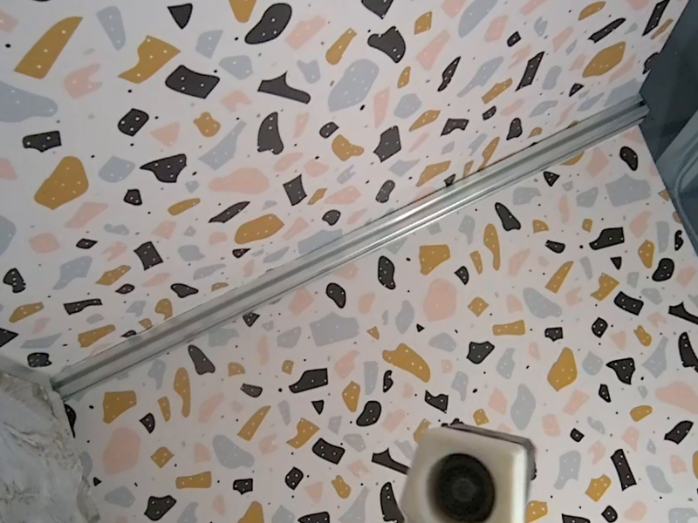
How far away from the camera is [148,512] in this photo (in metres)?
0.777

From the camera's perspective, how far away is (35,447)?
649 mm

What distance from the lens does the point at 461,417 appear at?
81.9cm

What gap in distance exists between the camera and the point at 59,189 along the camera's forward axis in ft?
1.806

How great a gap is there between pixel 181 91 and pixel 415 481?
426 millimetres

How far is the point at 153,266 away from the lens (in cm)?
71.6

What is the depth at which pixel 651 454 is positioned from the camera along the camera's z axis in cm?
80.4

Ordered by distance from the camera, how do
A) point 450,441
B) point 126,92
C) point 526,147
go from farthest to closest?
1. point 526,147
2. point 126,92
3. point 450,441

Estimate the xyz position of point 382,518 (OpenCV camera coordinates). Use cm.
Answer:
(4.6, 33.5, 76.7)

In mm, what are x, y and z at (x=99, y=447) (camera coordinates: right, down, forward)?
(-349, 249, 810)

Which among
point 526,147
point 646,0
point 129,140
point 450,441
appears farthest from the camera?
point 526,147

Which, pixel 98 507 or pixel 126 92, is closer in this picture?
pixel 126 92

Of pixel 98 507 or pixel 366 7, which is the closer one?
pixel 366 7

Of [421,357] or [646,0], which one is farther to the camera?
[421,357]

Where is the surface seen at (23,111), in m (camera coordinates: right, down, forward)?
(-0.240, -0.098, 0.474)

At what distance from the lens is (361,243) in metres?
0.876

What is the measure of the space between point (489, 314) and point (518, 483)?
2.344 feet

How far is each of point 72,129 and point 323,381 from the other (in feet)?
1.498

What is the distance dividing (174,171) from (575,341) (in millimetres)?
598

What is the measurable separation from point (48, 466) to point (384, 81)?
1.770ft

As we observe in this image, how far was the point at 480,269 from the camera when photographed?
886 millimetres

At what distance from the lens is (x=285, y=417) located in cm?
81.9

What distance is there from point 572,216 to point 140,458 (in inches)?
28.23
